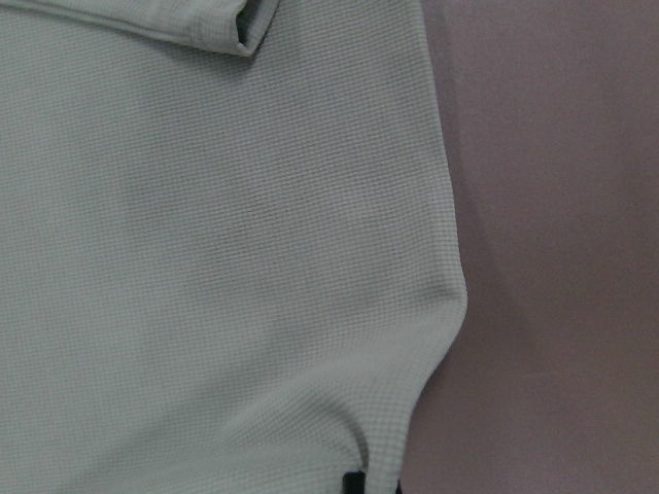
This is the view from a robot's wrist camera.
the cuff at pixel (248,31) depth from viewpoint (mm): 208
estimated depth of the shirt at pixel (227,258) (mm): 207
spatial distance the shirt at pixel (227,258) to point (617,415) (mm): 175
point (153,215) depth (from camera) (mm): 213
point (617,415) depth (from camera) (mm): 193
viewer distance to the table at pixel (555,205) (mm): 197
